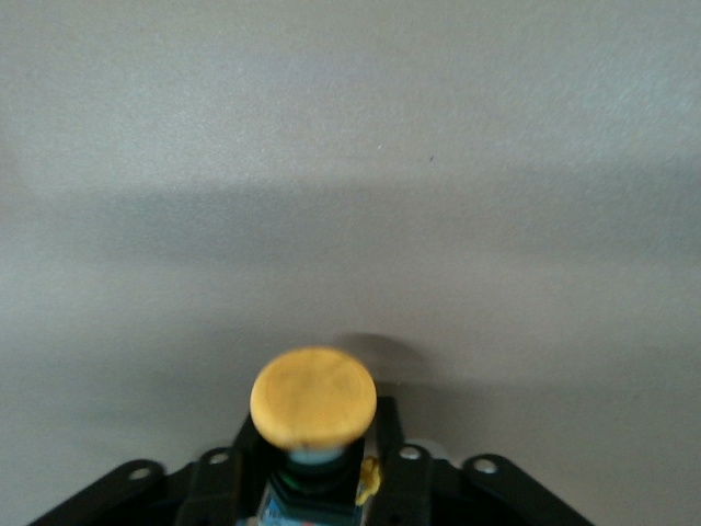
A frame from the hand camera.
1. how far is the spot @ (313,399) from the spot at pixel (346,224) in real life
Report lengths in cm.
6.1 centimetres.
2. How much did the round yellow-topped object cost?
Can't tell from the photo.
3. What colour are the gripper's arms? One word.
Black
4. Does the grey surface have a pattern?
No, it looks plain apart from soft shadows and a tiny dark speck.
